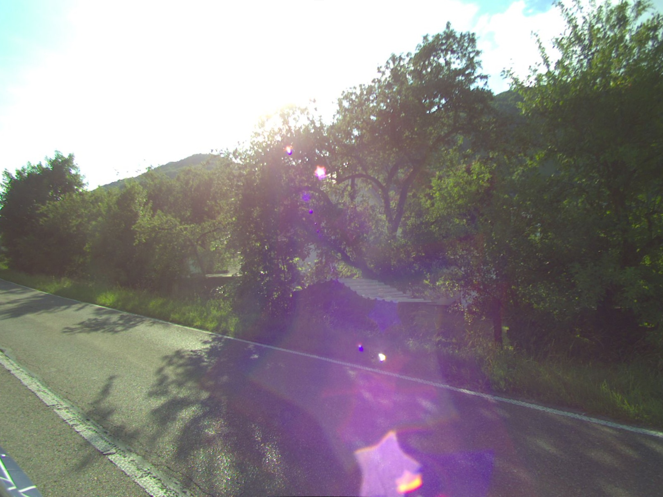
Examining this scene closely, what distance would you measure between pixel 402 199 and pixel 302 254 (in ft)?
14.3

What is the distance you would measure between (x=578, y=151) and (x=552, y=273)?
1649 mm

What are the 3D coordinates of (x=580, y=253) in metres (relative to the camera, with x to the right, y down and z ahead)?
(3.24, 0.06, 5.47)

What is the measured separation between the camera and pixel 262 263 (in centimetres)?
1044

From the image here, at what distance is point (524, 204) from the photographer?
5.97 meters

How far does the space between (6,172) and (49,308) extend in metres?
23.7

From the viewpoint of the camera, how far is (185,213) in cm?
2410

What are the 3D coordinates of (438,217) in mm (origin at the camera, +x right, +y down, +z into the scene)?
(3280, -935, 12778)

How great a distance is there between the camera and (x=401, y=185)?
1339 cm

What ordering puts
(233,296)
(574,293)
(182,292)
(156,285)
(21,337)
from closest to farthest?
(574,293) → (21,337) → (233,296) → (156,285) → (182,292)

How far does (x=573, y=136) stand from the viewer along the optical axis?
232 inches

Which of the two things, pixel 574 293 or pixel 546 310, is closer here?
pixel 574 293

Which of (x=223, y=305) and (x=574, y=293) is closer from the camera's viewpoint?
(x=574, y=293)

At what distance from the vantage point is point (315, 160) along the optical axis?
31.7ft

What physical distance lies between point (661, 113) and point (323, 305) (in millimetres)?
7325

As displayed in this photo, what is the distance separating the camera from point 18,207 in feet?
90.4

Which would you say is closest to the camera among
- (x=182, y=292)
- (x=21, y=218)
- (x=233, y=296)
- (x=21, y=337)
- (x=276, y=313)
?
(x=21, y=337)

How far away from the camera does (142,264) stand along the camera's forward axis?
17390 millimetres

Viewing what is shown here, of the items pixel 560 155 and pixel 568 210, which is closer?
pixel 568 210

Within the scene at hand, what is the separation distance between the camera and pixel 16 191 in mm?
28063

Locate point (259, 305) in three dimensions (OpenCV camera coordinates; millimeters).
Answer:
(-1741, 1315, 9871)

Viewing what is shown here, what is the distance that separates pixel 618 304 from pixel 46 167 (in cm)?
3646

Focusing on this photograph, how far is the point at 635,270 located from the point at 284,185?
8.38 m
